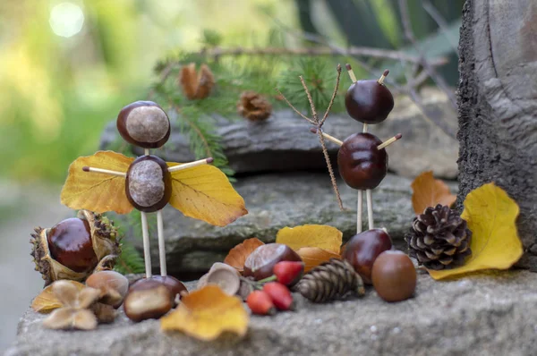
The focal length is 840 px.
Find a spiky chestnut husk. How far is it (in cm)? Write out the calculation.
Position in the image: (98, 244)
Edge pixels: (35, 263), (116, 236)
Size in the image = sqrt((116 - 35)^2 + (263 - 236)^2) = 85 px
True size ≈ 5.5 cm
Distance = focal length * true size / size in the image = 840 * 5.5 / 85 = 54.4 cm
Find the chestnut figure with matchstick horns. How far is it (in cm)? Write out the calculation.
Position in the image: (359, 145)
Edge pixels: (348, 64), (361, 231)
Size in the image = sqrt((361 - 348)^2 + (231 - 64)^2) = 168 px
True size ≈ 10.3 cm
Distance = focal length * true size / size in the image = 840 * 10.3 / 168 = 51.5 cm
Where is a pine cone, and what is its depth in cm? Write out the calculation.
Position in the image: (330, 282)
Edge pixels: (296, 287), (360, 277)
Size in the image = sqrt((360 - 296)^2 + (287 - 277)^2) = 65 px
True size ≈ 3.7 cm
Distance = focal length * true size / size in the image = 840 * 3.7 / 65 = 47.8 cm
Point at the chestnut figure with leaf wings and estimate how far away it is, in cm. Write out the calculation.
Position in the image: (150, 180)
Edge pixels: (75, 160), (245, 208)
Size in the image = sqrt((245 - 75)^2 + (208 - 160)^2) = 177 px
True size ≈ 10.9 cm
Distance = focal length * true size / size in the image = 840 * 10.9 / 177 = 51.7 cm
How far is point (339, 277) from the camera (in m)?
0.48
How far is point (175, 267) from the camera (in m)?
0.67
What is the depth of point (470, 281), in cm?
49.3
